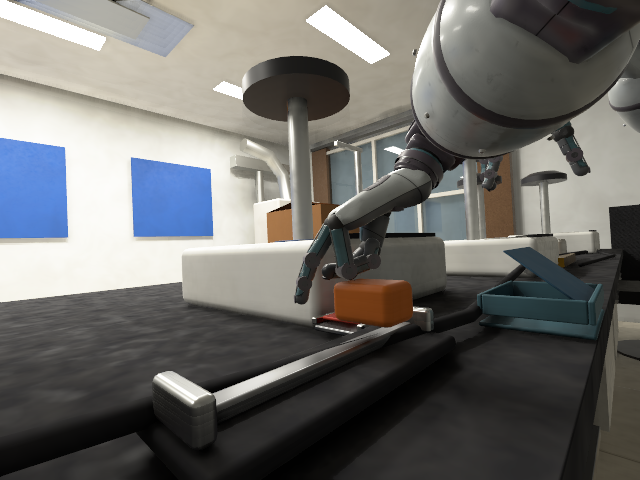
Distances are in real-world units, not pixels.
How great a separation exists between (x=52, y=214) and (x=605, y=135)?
6.667 meters

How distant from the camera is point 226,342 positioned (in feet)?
1.834

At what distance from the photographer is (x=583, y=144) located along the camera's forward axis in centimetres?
384.4

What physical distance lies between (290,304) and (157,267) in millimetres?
4950

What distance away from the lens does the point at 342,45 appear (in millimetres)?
3560

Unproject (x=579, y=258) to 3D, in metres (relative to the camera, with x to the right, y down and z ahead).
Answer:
(1.663, 0.119, 2.074)

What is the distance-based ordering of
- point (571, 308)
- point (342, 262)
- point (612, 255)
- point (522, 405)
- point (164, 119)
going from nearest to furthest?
1. point (522, 405)
2. point (342, 262)
3. point (571, 308)
4. point (612, 255)
5. point (164, 119)

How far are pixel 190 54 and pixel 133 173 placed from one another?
202.3cm

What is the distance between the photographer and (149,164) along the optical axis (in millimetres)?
4882

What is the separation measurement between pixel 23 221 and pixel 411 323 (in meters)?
4.975

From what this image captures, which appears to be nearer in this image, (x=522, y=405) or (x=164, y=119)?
(x=522, y=405)

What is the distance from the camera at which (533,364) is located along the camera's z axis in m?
0.400

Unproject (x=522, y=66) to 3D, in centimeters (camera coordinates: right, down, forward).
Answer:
(12.7, -10.9, 20.3)

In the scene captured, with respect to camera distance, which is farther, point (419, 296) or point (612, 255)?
point (612, 255)

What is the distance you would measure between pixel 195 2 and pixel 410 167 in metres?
3.376

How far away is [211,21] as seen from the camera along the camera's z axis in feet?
10.144

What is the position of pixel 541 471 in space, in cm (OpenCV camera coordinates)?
(14.9, 15.6, 21.8)

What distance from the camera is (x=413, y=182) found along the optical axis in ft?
1.313

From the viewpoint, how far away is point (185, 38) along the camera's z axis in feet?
10.891

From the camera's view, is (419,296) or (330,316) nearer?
(330,316)

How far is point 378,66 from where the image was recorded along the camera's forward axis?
4.018 metres

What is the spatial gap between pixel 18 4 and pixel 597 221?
617.2 centimetres

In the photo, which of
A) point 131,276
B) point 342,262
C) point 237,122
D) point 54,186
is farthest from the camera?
point 237,122
